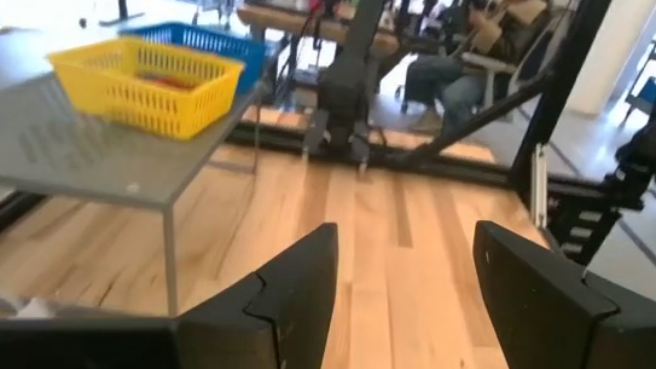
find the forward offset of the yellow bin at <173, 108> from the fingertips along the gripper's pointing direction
10.8 inches
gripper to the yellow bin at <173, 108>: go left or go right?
left
